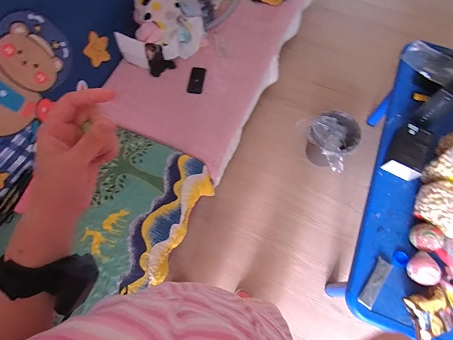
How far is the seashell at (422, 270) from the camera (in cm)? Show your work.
Opposite edges: (411, 257), (436, 284)
Actual size ≈ 10.8 cm
Size in pixels = √((436 - 411)² + (284 - 257)²) = 37 px
Focal length ≈ 280 px
Depth = focal length · actual size / size in pixels = 280 · 10.8 / 37 = 81.7 cm
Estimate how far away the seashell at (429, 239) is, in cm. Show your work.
Opposite edges: (408, 238), (445, 238)
Actual size ≈ 11.4 cm
Size in pixels = 445 - 408 = 37 px
Depth = focal length · actual size / size in pixels = 280 · 11.4 / 37 = 86.3 cm
